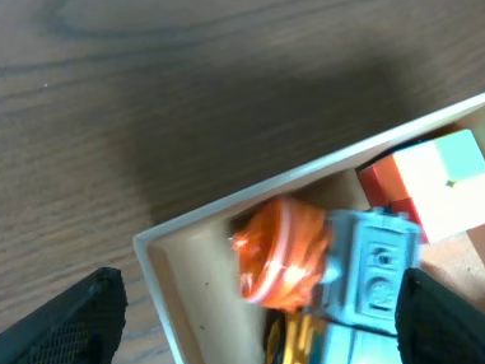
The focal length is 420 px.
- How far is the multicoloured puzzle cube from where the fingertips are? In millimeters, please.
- Approx. 151 mm
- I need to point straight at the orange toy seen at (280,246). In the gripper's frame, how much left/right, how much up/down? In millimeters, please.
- Right by 13 mm; down by 50 mm
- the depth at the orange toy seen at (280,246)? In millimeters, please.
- Approx. 185 mm
